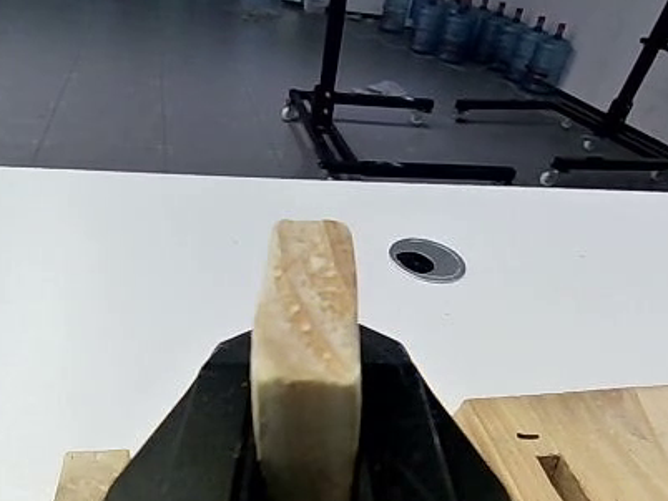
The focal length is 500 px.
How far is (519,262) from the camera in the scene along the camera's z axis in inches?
16.04

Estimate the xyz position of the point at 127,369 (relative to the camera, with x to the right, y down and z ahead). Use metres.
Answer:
(-0.108, 0.062, 0.255)

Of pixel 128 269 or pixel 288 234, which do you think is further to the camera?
pixel 128 269

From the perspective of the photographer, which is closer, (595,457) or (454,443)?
(454,443)

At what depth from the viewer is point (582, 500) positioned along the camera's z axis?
20.5 cm

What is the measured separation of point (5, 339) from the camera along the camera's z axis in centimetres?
25.9

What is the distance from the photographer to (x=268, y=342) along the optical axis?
62 mm

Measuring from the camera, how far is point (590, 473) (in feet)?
0.70

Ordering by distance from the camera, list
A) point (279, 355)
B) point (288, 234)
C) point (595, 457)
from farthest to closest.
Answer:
point (595, 457) → point (288, 234) → point (279, 355)

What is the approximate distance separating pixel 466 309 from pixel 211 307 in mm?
170

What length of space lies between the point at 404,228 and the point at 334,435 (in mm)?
374

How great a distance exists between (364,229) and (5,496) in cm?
29.5

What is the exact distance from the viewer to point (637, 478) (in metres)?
0.21

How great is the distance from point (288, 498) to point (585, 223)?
0.49 meters

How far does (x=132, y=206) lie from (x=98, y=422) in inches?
7.92

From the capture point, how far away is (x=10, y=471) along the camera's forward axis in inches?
7.87

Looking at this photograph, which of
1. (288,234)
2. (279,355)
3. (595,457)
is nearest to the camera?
(279,355)

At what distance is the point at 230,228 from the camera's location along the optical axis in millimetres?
383

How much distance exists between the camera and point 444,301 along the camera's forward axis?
34.8 centimetres

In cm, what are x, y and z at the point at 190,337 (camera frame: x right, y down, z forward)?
(-8.2, 5.0, 28.1)

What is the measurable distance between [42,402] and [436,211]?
34.1 cm

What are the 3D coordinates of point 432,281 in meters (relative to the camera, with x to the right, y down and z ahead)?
(0.071, 0.023, 0.366)

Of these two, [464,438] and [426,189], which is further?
[426,189]
